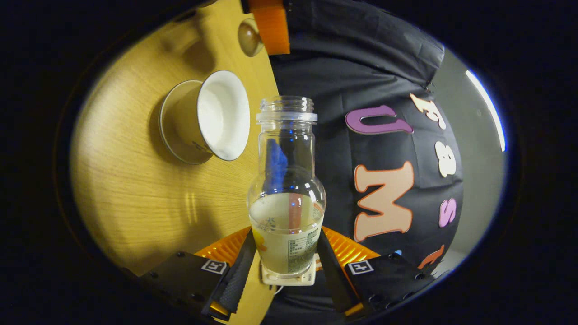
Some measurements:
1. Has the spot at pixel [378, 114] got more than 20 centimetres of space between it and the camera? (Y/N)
Y
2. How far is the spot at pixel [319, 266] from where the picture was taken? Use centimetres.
34.6
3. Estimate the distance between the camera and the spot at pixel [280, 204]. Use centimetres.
8.6
